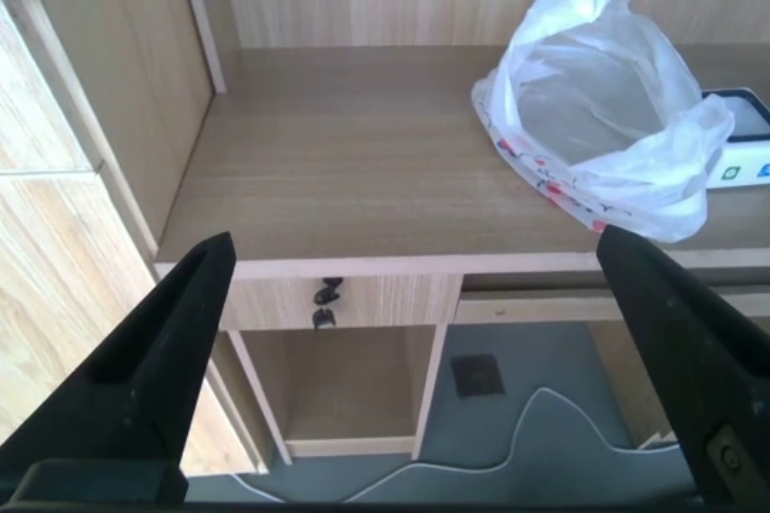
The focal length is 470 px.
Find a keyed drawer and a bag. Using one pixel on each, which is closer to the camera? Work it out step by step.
Keyed drawer: pixel (409, 299), depth ≈ 54.4 cm
Bag: pixel (606, 130), depth ≈ 60.1 cm
Compare the depths: 54.4 < 60.1
Closer to the camera: keyed drawer
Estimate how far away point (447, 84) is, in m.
0.672
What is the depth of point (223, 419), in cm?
73.1
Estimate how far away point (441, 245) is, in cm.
47.7
